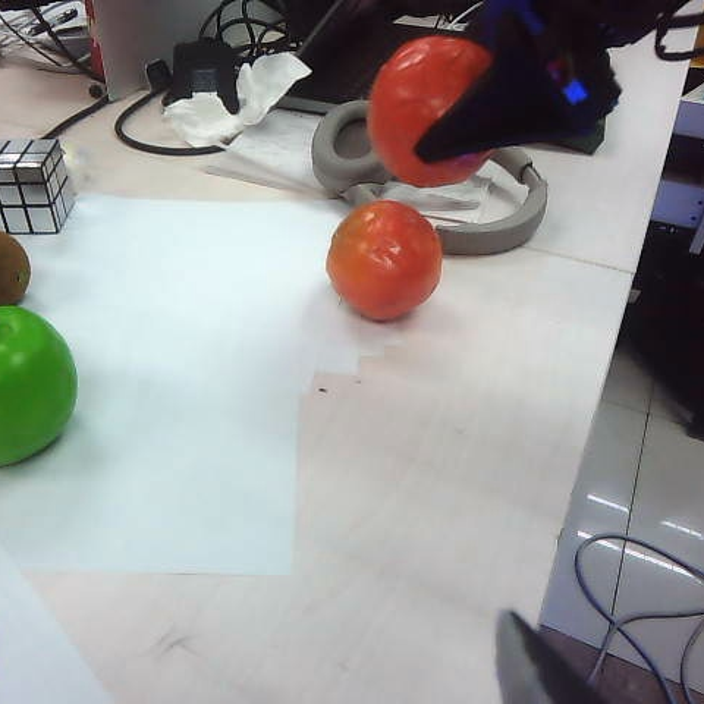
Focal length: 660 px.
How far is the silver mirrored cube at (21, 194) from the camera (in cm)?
53.8
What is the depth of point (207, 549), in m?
0.319
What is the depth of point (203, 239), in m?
0.546
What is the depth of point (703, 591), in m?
1.128
